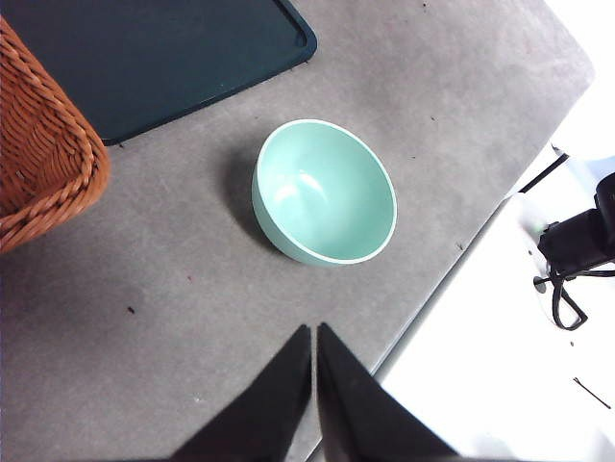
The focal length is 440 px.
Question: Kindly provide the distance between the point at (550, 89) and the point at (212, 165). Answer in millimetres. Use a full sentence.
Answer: The point at (550, 89) and the point at (212, 165) sit about 586 mm from each other.

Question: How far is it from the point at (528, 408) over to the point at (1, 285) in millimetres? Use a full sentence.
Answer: The actual distance between the point at (528, 408) and the point at (1, 285) is close to 436 mm.

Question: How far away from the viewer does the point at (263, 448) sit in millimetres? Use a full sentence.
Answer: The image puts the point at (263, 448) at a depth of 69 mm.

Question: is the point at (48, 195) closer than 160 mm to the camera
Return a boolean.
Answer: false

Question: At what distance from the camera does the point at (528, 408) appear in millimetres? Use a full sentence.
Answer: From the lens, the point at (528, 408) is about 413 mm away.

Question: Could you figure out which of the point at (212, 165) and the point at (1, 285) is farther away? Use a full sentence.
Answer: When the point at (212, 165) and the point at (1, 285) are compared by camera distance, the farther is the point at (212, 165).

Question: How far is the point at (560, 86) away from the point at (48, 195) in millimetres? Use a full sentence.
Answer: The distance from the point at (560, 86) to the point at (48, 195) is 754 mm.

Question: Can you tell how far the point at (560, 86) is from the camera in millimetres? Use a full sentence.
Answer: From the lens, the point at (560, 86) is about 710 mm away.

